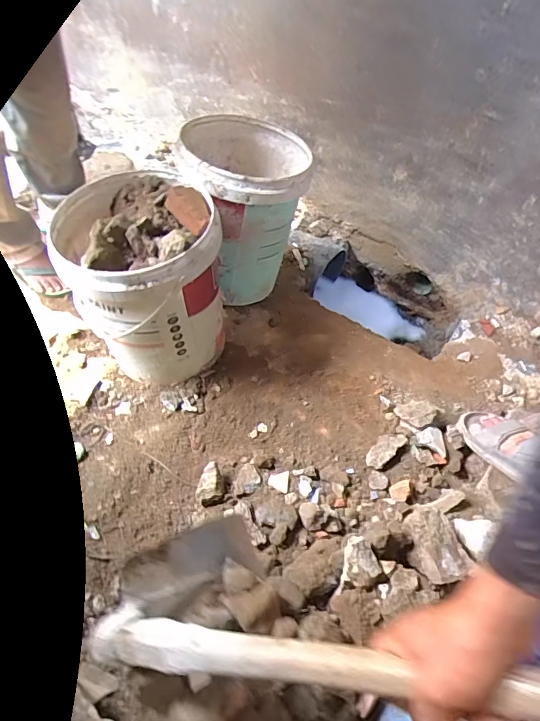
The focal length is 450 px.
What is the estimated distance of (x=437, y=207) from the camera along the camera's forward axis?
1.145m

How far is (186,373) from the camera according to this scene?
102.5 cm

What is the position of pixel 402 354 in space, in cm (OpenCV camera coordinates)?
(33.0, -1.5, 113.0)

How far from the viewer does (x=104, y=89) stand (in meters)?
1.621

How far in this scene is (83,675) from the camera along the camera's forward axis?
0.713 meters

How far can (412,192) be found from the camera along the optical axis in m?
1.162

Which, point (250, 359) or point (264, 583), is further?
point (250, 359)

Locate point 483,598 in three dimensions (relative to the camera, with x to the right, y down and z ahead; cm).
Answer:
(15.4, 17.2, 32.8)

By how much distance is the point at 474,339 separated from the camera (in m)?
1.153

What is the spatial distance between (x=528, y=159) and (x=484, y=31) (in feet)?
0.870

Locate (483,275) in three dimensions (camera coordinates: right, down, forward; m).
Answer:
(0.561, -0.222, 1.193)

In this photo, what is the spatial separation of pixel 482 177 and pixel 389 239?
30.7 centimetres

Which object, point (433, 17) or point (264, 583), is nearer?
point (264, 583)

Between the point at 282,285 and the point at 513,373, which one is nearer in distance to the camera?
the point at 513,373

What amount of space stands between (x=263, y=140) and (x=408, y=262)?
52.7 cm

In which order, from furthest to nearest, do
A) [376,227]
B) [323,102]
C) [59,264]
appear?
[376,227], [323,102], [59,264]

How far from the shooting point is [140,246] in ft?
2.632

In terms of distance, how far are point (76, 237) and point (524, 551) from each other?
88.4cm

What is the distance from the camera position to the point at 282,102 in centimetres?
122.3

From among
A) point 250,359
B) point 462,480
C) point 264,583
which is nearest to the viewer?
point 264,583

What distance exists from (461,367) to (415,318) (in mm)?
320

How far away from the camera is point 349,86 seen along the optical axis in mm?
1176

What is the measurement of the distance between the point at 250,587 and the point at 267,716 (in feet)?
0.530
